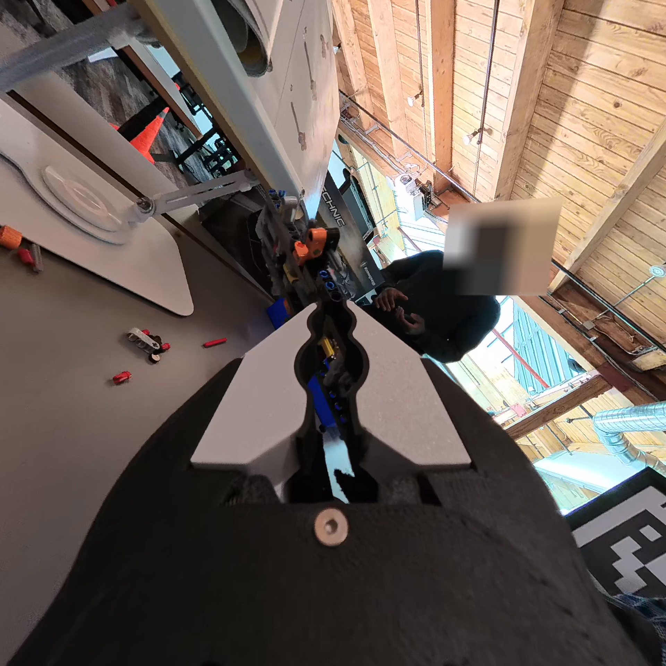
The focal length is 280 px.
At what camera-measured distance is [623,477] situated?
349.5 centimetres

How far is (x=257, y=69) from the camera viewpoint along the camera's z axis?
7.31 inches

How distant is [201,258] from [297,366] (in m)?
0.415

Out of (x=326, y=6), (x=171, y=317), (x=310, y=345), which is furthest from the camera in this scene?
(x=326, y=6)

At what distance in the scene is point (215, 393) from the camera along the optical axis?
0.081m

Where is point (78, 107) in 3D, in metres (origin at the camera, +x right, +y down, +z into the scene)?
(-0.339, -0.301, 0.373)

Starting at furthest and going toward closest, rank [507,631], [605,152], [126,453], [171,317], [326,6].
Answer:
1. [605,152]
2. [326,6]
3. [171,317]
4. [126,453]
5. [507,631]

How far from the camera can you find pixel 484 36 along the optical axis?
2.804 metres

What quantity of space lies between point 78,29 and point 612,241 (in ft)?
13.656

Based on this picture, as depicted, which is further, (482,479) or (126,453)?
(126,453)

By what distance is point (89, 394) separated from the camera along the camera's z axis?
16.3cm

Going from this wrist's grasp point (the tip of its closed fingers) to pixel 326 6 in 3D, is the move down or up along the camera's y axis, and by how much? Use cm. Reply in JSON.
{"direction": "up", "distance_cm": 34.2}

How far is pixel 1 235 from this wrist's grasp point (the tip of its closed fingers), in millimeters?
201

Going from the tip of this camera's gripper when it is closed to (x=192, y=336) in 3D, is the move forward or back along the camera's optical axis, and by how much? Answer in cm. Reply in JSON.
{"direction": "forward", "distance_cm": 13.8}

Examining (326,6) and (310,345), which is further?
(326,6)

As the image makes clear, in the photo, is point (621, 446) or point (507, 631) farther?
point (621, 446)

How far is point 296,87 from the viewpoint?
277 mm

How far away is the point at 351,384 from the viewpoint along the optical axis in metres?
0.138

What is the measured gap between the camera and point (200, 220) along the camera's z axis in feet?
1.777

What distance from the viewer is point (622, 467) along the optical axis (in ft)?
11.972

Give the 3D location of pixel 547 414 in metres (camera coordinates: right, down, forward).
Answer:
(2.692, 1.021, 3.506)

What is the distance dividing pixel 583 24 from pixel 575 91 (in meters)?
0.442

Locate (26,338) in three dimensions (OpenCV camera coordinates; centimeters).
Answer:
(-16.6, 0.3, 15.1)

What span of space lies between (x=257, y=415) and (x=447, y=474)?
48mm

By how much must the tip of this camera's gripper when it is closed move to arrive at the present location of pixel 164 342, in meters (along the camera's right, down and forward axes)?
(-0.148, 0.024, 0.094)

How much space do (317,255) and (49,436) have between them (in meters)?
0.160

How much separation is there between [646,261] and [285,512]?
4087 mm
